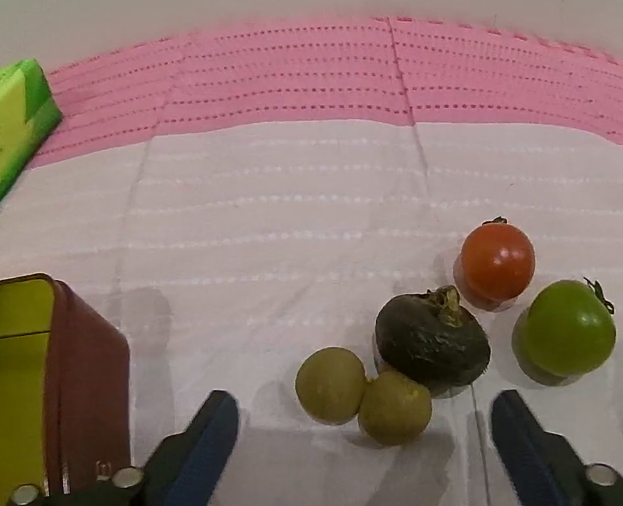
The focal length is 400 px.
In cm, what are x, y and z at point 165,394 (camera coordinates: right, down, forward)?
(-6.0, 5.4, 14.4)

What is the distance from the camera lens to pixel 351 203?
0.187 meters

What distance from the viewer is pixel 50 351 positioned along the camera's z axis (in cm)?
10.3

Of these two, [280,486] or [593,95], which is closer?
[280,486]

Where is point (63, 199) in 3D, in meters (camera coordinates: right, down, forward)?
(-0.155, -0.036, 0.211)

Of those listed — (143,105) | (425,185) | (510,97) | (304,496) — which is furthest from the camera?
(143,105)

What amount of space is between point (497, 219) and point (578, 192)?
0.210 feet

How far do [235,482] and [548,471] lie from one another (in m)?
0.106

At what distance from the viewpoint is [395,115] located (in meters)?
0.222

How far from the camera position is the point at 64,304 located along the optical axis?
11.5 cm

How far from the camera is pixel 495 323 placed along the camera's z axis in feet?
0.490

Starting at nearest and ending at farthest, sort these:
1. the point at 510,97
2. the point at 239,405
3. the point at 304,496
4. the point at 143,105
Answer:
1. the point at 304,496
2. the point at 239,405
3. the point at 510,97
4. the point at 143,105

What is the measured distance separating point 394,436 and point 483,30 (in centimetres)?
32.7

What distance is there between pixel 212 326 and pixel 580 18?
39.5cm

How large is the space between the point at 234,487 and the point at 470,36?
1.131 ft

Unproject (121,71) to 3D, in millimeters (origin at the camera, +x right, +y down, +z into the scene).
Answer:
(-165, -155, 286)

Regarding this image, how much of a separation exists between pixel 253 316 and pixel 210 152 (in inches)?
4.11

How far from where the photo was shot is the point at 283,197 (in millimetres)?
192

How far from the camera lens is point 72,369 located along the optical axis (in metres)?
0.110

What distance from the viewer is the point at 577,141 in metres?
0.205

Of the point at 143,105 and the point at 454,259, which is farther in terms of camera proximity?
the point at 143,105

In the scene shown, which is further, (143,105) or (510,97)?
(143,105)

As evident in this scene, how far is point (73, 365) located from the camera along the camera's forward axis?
111 millimetres
